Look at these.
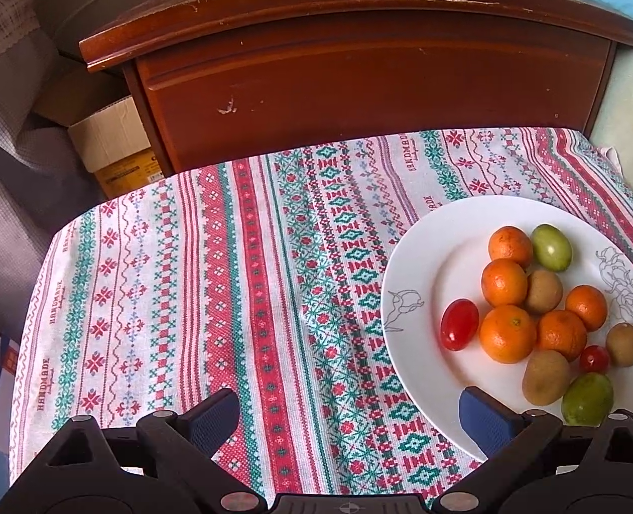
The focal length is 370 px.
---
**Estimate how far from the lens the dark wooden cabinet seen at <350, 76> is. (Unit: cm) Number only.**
27.1

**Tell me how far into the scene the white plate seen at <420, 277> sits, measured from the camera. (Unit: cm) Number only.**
22.4

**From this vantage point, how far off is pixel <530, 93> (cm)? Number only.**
29.2

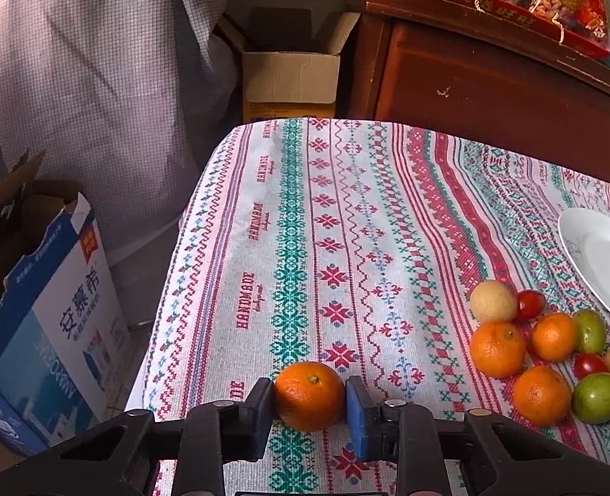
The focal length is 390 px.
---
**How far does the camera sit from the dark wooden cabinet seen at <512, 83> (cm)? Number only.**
35.3

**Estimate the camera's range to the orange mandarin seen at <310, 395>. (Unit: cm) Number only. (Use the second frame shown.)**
13.7

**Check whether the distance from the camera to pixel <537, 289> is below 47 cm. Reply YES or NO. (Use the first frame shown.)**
YES.

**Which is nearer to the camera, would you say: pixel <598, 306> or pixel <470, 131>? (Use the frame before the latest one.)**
pixel <598, 306>

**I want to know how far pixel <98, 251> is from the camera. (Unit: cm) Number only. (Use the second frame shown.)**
42.9

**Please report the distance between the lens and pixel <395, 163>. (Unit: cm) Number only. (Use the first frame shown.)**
30.9

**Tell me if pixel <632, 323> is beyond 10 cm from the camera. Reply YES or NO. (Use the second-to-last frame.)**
YES.

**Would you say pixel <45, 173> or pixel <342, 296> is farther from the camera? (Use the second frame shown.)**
pixel <45, 173>

